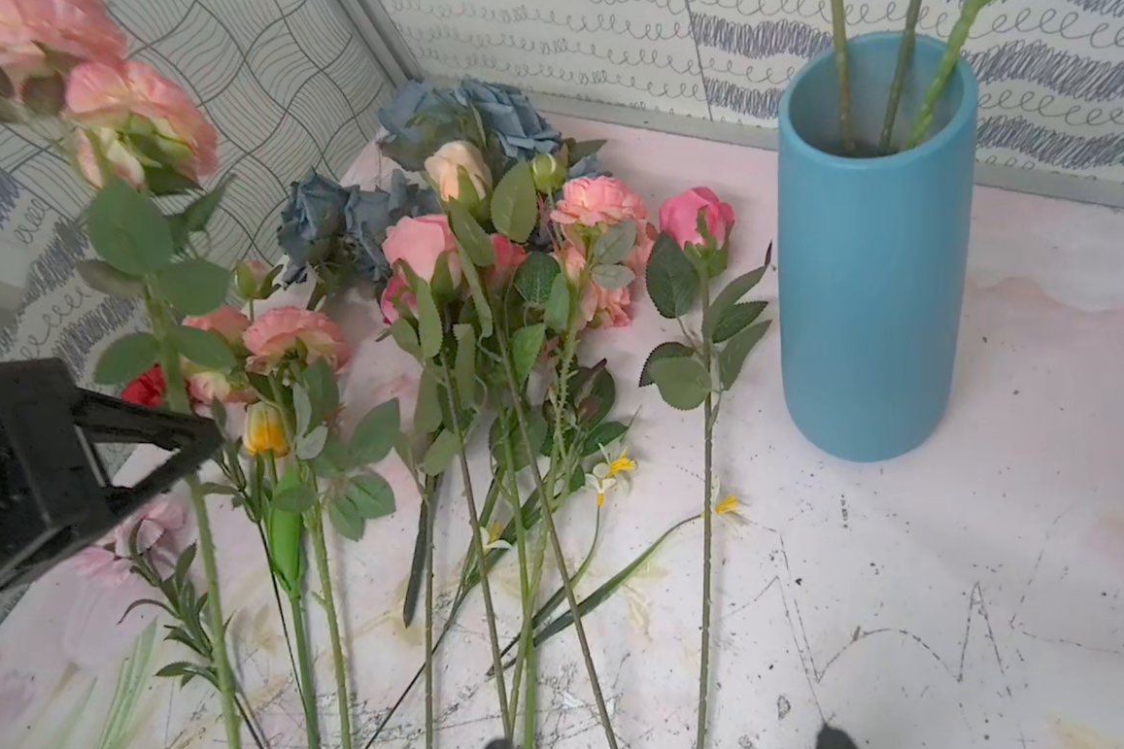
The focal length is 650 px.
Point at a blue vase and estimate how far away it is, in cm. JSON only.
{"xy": [875, 214], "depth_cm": 24.2}
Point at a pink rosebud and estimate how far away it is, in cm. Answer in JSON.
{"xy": [292, 327], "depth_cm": 51.0}
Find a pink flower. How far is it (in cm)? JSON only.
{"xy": [695, 202], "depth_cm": 46.8}
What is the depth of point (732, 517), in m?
0.41
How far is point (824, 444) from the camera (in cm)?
39.6
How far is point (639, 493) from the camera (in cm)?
43.2
